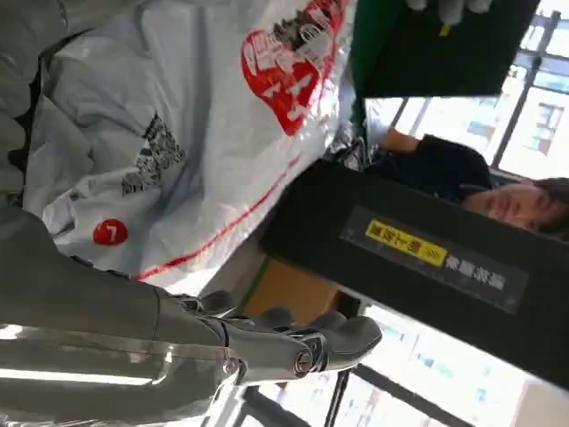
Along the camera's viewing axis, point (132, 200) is 9 inches out.
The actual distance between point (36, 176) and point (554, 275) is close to 19 inches.
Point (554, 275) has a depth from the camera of 16 inches.
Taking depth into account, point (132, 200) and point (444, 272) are 14 inches apart.
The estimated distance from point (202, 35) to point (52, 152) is 4 inches.
